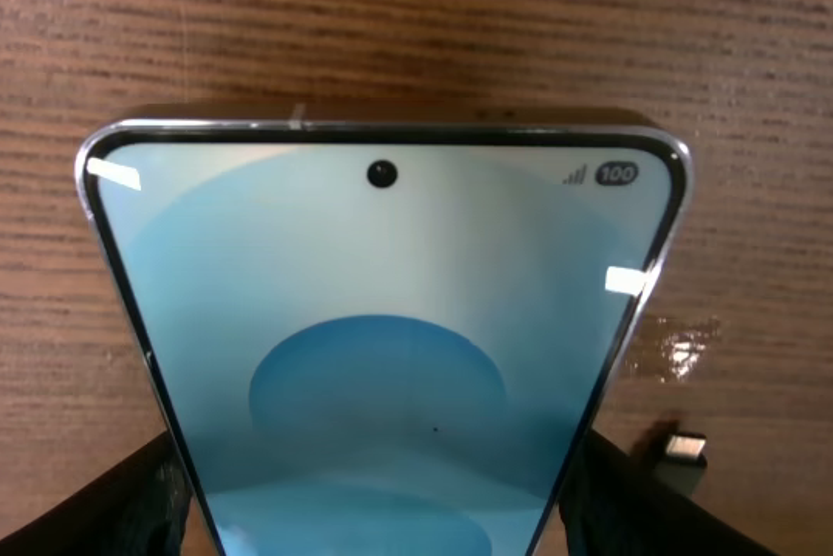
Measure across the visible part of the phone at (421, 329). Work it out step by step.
Actual span ≈ 7.2 cm
Edge pixels: (135, 329), (630, 329)
Span in pixels = 630 − 135 = 495 px
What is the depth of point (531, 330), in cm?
7.2
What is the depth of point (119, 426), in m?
0.105
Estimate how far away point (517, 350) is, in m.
0.074
